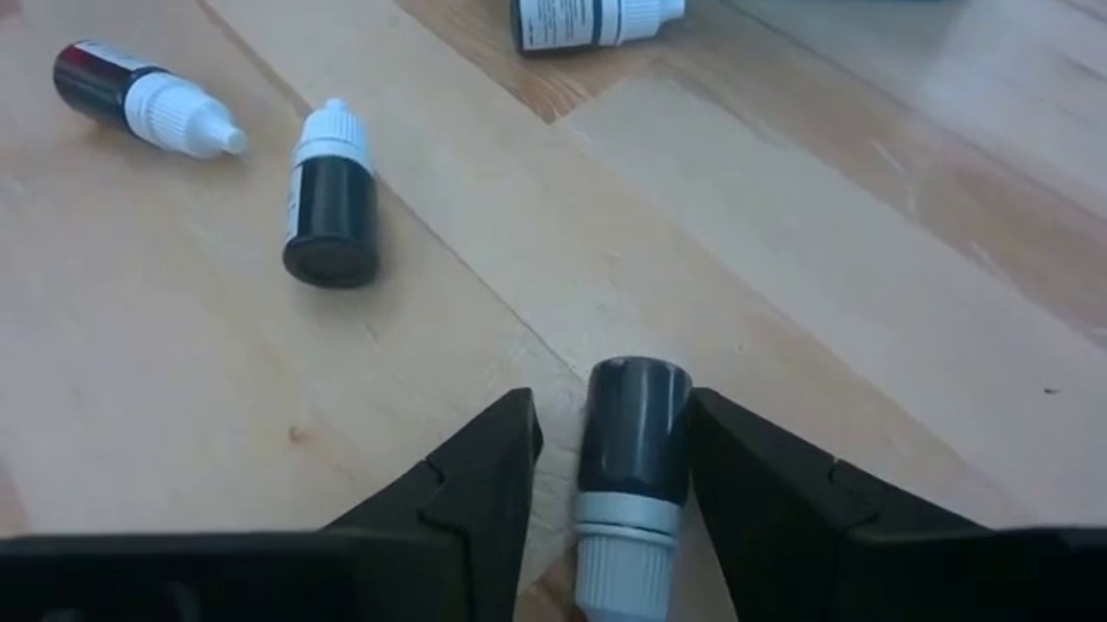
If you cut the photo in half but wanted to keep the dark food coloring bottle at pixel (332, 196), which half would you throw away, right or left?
right
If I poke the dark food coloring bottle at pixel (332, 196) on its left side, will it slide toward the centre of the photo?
yes
